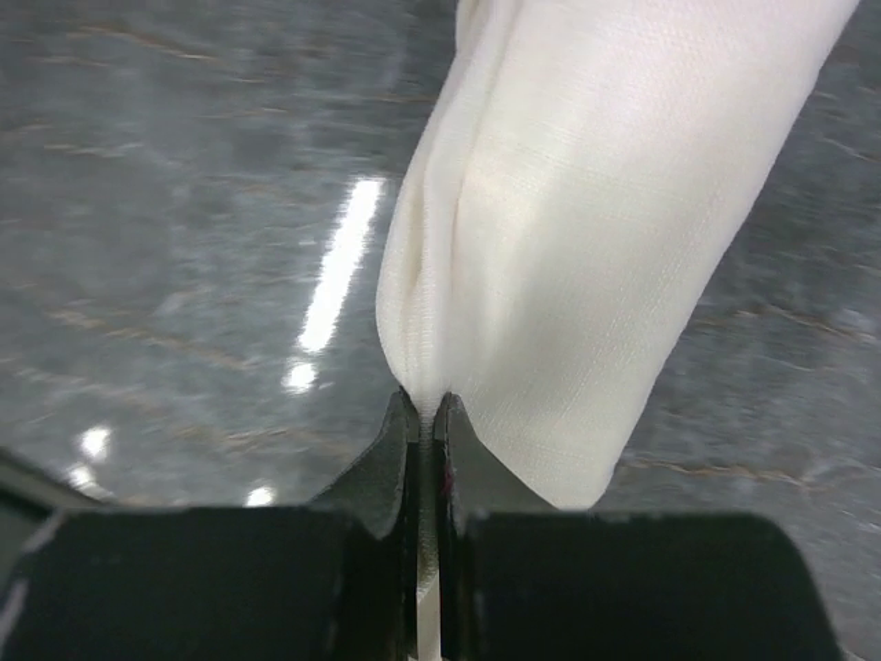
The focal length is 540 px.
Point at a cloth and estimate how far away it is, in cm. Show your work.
Position in the image: (600, 143)
Edges: (433, 112), (719, 260)
Apparent size = √((719 − 433)² + (260 − 112)²) = 322 px
True size ≈ 9.1 cm
Depth = focal length × true size / apparent size = 540 × 9.1 / 322 = 15.3 cm
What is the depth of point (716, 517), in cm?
3.4
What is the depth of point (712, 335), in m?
0.157
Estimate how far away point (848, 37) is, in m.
0.135
